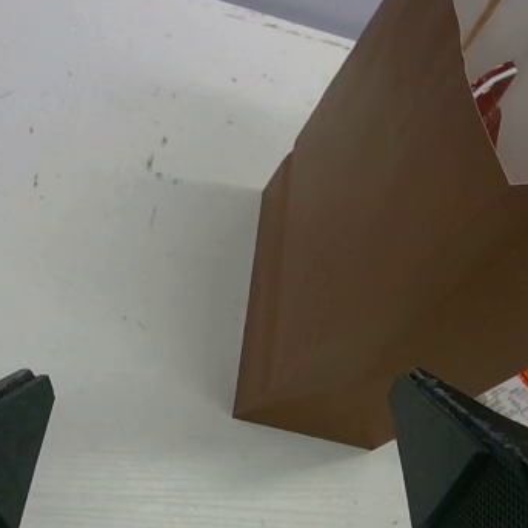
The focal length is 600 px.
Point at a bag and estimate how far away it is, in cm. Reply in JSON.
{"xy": [419, 245], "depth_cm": 25.0}
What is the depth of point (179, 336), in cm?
43.5
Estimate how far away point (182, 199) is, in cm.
48.9
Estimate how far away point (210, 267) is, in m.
0.470
